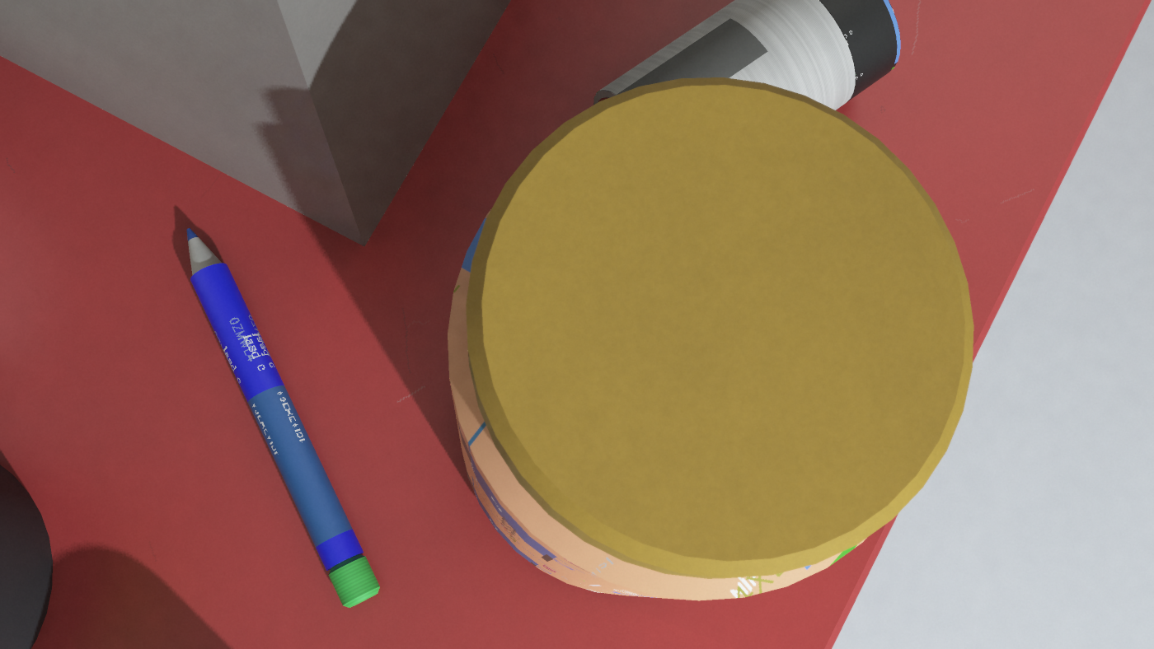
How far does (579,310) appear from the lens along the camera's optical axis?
0.480ft

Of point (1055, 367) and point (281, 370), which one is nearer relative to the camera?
point (281, 370)

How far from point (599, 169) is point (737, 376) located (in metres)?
0.03

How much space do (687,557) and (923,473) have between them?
32mm

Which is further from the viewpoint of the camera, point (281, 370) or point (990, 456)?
point (990, 456)

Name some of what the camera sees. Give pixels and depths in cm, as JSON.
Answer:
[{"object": "jar", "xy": [706, 343], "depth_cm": 14.6}]

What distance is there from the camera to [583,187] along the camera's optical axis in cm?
15.0

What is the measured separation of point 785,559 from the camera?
14.2 cm

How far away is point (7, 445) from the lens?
9.64 inches

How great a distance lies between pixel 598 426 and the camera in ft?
0.47

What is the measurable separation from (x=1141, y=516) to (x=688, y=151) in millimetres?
895

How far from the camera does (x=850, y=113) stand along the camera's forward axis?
0.907 ft

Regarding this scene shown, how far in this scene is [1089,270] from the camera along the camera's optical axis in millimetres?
959

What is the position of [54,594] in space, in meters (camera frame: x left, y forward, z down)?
(0.108, 0.239, 0.056)

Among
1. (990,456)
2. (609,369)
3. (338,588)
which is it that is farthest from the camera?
(990,456)

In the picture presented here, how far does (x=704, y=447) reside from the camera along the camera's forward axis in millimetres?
144

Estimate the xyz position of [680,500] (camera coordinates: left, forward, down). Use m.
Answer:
(-0.013, 0.142, 0.022)

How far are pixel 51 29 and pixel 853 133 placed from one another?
0.15 metres
